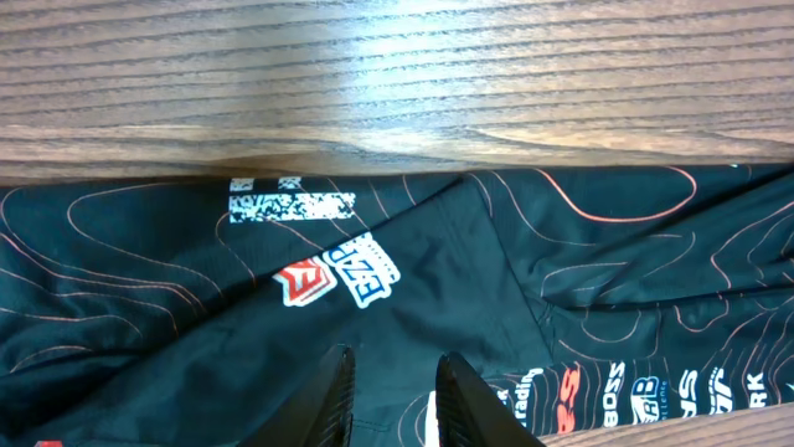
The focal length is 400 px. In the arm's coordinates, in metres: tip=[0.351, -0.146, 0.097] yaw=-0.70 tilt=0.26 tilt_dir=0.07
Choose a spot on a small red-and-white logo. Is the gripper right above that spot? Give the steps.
Small red-and-white logo: at (307, 279)
Where the gripper would land: (358, 248)
Offset right in the image ≈ -0.023 m
Offset up in the image ≈ -0.016 m
Image right, in the arm's axes = (cos(yaw), sin(yaw)) = (cos(-0.70), sin(-0.70)) = (0.765, -0.644)
Image up, in the arm's axes = (-sin(yaw), cos(yaw)) = (0.644, 0.765)
Move = offset right × image right + offset up × image up = -0.023 × (0.765, -0.644) + (-0.016) × (0.644, 0.765) = (-0.028, 0.003) m
Goal = tip + move = (0.351, -0.146) + (-0.028, 0.003) = (0.323, -0.143) m
Distance to move = √((-0.028)² + 0.003²) = 0.028 m
Lined up (within 0.02 m)? 0.028 ≥ 0.02, so no
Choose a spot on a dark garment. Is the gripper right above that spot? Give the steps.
Dark garment: at (599, 279)
Where the gripper would land: (358, 248)
Offset right in the image ≈ 0.128 m
Offset up in the image ≈ -0.027 m
Image right, in the arm's axes = (cos(yaw), sin(yaw)) = (cos(-0.70), sin(-0.70)) = (0.765, -0.644)
Image up, in the arm's axes = (-sin(yaw), cos(yaw)) = (0.644, 0.765)
Move = offset right × image right + offset up × image up = 0.128 × (0.765, -0.644) + (-0.027) × (0.644, 0.765) = (0.081, -0.103) m
Goal = tip + move = (0.351, -0.146) + (0.081, -0.103) = (0.432, -0.249) m
Distance to move = √(0.081² + (-0.103)²) = 0.131 m
Lined up (within 0.02 m)? 0.131 ≥ 0.02, so no
